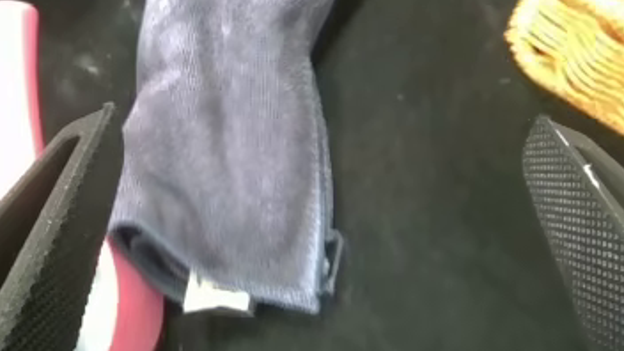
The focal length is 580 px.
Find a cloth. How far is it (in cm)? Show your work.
Location: (240, 101)
Endpoints: (136, 97), (322, 106)
Size in pixels = √((322 - 136)² + (106 - 97)²) = 186 px
Physical size ≈ 7.9 cm
Distance = focal length · physical size / size in pixels = 580 · 7.9 / 186 = 24.6 cm
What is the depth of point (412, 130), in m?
0.24
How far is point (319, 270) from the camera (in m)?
0.23
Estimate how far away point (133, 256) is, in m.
0.22
